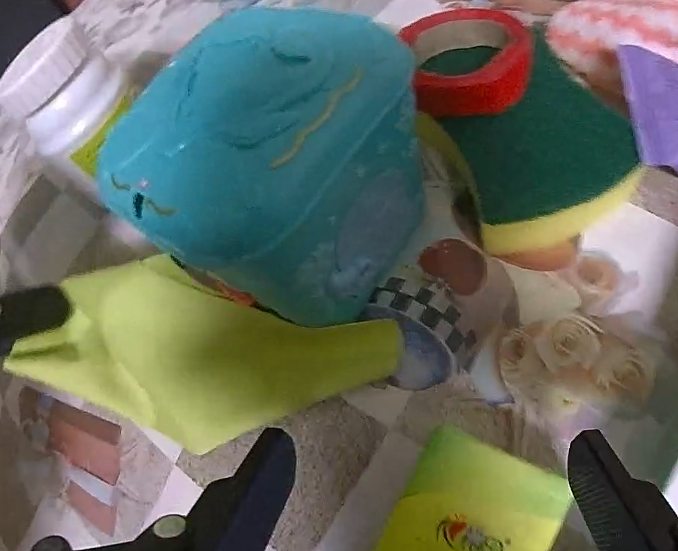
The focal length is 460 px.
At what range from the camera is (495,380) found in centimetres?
14.5

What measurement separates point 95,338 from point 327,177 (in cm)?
12.8

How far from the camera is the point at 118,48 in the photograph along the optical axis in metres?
0.340

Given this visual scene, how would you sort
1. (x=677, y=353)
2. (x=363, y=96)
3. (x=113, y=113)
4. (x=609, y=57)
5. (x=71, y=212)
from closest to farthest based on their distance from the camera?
(x=363, y=96) → (x=677, y=353) → (x=609, y=57) → (x=113, y=113) → (x=71, y=212)

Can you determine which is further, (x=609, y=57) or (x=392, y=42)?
(x=609, y=57)

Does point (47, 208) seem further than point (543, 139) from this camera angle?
Yes

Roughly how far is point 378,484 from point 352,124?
0.369 ft

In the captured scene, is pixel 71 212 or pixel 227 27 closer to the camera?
pixel 227 27

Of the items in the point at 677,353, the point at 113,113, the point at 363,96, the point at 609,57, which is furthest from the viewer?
the point at 113,113

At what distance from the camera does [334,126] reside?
9.9cm

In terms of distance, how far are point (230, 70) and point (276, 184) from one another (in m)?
0.044

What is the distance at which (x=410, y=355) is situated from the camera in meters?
0.158

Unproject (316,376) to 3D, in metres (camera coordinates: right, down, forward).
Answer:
(-0.008, 0.034, 0.151)

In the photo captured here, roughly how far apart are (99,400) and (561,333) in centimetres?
18.2

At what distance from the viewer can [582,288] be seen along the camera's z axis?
148mm

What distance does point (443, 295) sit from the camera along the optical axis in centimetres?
16.3

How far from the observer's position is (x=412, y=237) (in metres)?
0.176

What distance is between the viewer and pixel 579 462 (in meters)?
0.090

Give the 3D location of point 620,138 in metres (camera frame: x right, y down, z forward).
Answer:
(0.098, -0.052, 0.137)

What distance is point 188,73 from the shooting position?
12.2 centimetres

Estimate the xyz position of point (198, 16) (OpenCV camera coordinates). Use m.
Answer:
(-0.121, -0.206, 0.315)

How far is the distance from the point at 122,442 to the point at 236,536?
0.131 m

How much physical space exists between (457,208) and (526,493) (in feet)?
0.363
